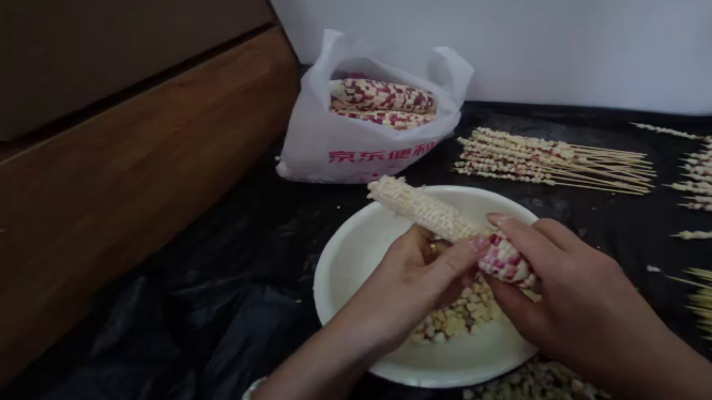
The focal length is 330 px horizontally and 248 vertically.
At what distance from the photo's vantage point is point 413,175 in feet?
1.536

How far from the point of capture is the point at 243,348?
1.208ft

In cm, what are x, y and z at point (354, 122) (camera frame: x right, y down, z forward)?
(-0.3, -10.2, 33.8)

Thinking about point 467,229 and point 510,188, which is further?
point 510,188

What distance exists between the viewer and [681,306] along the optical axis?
26.8 cm

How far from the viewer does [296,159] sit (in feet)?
1.398

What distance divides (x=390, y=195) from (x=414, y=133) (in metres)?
0.125

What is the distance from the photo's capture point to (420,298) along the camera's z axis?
22.6cm

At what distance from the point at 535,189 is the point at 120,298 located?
440mm

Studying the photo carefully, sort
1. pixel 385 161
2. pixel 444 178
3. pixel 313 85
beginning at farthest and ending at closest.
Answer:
pixel 444 178, pixel 385 161, pixel 313 85

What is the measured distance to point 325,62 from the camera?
312mm

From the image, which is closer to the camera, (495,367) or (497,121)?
(495,367)

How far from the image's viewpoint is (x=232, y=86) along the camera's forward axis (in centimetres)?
48.1

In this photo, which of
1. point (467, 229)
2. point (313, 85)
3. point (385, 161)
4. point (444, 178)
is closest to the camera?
point (467, 229)

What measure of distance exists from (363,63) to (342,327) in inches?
17.27

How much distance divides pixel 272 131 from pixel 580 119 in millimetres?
502

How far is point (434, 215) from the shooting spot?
25.8 cm

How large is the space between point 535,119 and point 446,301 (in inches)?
16.49

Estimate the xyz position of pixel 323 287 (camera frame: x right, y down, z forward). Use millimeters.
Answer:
(-23, 94, 325)

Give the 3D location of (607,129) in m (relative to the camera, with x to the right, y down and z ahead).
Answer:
(0.389, -0.137, 0.435)

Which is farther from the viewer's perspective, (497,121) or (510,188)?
(497,121)

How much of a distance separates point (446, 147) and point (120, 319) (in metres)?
0.402

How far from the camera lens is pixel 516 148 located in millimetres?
422
